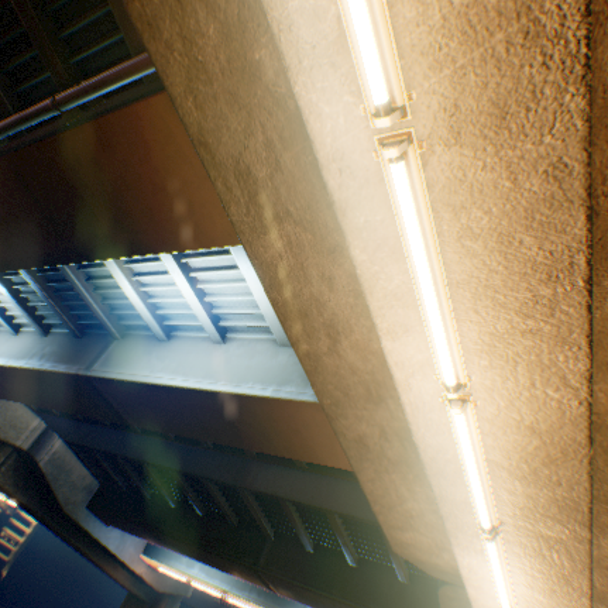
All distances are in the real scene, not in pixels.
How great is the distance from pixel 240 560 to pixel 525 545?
49.6 feet

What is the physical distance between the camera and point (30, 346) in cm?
1315

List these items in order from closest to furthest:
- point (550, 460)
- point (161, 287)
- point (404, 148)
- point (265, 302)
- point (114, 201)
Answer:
point (404, 148), point (550, 460), point (114, 201), point (265, 302), point (161, 287)

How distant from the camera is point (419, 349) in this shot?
13.3 ft

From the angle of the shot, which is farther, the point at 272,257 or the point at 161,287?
the point at 161,287

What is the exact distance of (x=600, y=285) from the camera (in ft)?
12.5

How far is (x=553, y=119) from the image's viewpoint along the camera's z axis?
98.9 inches

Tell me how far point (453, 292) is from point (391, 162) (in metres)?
1.19

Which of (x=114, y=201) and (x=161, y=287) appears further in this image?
(x=161, y=287)

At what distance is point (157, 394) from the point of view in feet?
33.3

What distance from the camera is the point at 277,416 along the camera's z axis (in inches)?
347

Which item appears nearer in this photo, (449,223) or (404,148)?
(404,148)

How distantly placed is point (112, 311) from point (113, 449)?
11.1 metres

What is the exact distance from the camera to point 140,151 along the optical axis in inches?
214

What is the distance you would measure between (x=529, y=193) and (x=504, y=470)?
3102 mm

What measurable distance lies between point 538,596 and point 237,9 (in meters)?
7.64

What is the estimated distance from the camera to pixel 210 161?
416 cm

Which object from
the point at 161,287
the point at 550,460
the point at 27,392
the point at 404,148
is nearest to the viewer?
the point at 404,148

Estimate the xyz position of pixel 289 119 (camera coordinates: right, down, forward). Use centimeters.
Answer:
(-13, -150, 362)

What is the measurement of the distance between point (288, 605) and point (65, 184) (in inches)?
862

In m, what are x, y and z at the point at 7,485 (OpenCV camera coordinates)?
(-14.03, 8.60, 20.06)

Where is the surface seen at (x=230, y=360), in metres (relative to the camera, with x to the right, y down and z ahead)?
(-1.61, 1.19, 9.53)

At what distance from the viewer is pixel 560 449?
4306 mm
